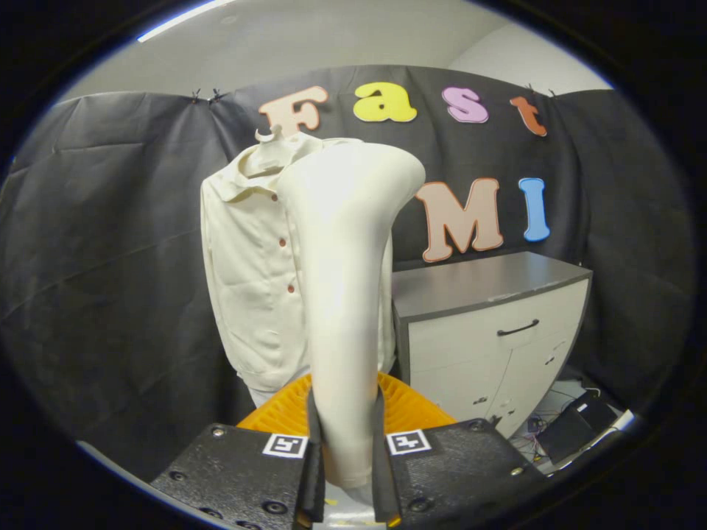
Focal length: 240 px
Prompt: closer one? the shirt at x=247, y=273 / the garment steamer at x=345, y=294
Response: Should be the garment steamer.

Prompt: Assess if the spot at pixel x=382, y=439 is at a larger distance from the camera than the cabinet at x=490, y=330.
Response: nope

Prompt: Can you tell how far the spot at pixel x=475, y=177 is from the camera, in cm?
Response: Its depth is about 75.9 cm.

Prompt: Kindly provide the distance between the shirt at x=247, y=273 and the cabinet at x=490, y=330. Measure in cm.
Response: Around 52.4 cm, point to point.

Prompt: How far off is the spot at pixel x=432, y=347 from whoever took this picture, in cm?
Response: It's 43.0 cm away.

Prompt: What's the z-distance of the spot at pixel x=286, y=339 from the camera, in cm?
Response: Depth: 46.4 cm.

